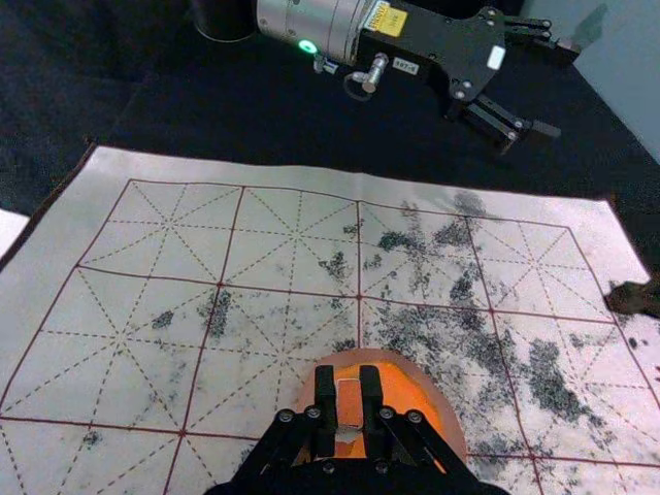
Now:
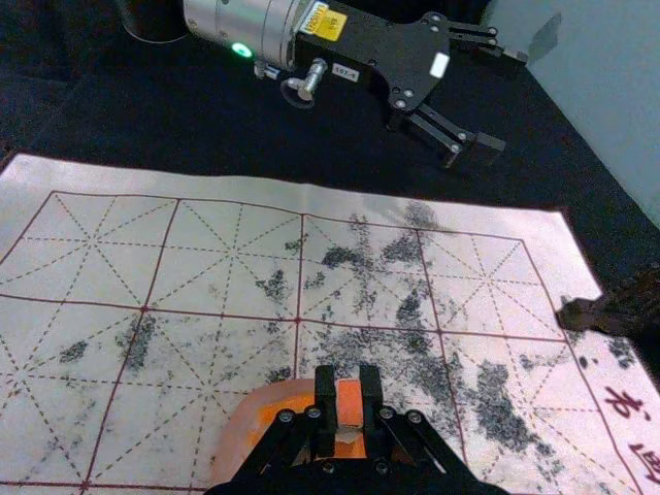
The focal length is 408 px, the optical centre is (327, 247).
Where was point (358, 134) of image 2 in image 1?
[405, 126]
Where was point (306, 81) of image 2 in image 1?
[370, 75]
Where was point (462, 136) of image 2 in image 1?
[518, 124]
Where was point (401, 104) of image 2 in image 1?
[461, 95]
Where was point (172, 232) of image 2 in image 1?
[240, 216]
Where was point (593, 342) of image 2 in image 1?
[642, 325]
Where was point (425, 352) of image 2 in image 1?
[478, 329]
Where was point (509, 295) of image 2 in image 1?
[558, 279]
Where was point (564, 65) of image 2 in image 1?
[610, 56]
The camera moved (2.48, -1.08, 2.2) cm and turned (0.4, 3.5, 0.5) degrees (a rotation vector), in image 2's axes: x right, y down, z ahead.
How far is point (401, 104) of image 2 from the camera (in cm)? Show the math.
Match in image 1: (461, 95)
Lens distortion: small
Corrected for the turn = (461, 95) rotated by (-0.4, -3.5, -0.5) degrees = (432, 100)
Parallax in x = 432 - 401 = 31 px
Pixels from centre = 432 - 327 = 105 px
Depth = (focal length * move right - pixels from centre * move ahead) / parallax = (408 * 2.48 - 105 * 2.2) / 31 = (1011.84 - 231) / 31 = 780.84 / 31 = 25.2 cm
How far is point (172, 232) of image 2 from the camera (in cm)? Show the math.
Match in image 1: (240, 216)
Lens distortion: small
Corrected for the turn = (240, 216) rotated by (-0.4, -3.5, -0.5) degrees = (213, 219)
Parallax in x = 213 - 172 = 41 px
Pixels from centre = 213 - 327 = -114 px
Depth = (focal length * move right - pixels from centre * move ahead) / parallax = (408 * 2.48 - (-114) * 2.2) / 41 = (1011.84 - (-250.8)) / 41 = 1262.64 / 41 = 30.8 cm
